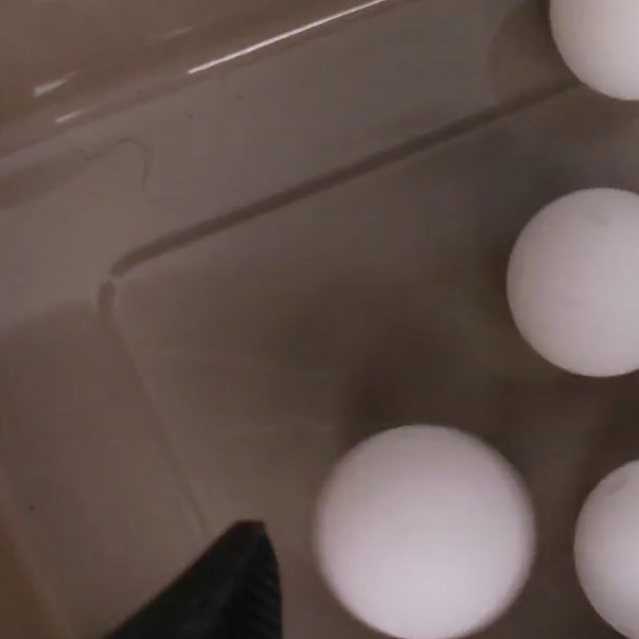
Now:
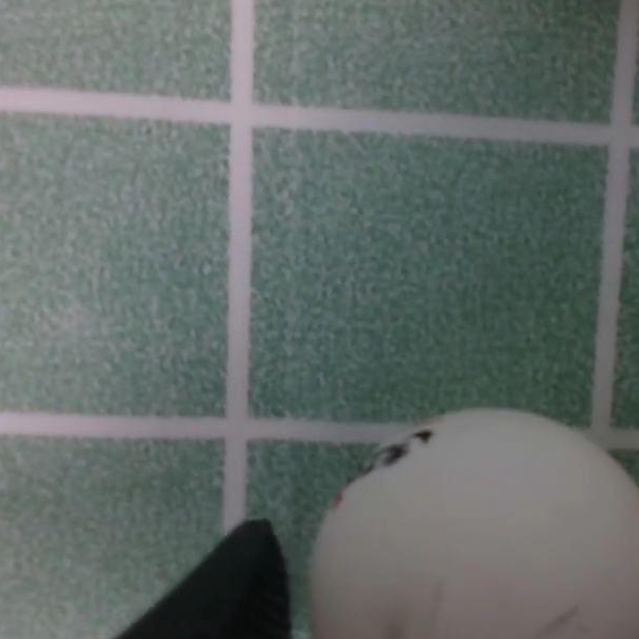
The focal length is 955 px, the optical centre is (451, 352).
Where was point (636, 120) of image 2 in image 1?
out of view
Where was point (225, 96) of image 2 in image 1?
out of view
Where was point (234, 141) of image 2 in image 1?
out of view
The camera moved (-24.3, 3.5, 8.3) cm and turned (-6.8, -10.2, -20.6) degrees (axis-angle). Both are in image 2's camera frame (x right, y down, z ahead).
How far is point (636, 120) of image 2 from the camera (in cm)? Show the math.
Match in image 1: out of view, so can't triangulate
Estimated depth ≈ 12.3 cm
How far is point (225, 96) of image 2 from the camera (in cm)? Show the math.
Match in image 1: out of view, so can't triangulate
Estimated depth ≈ 11.8 cm
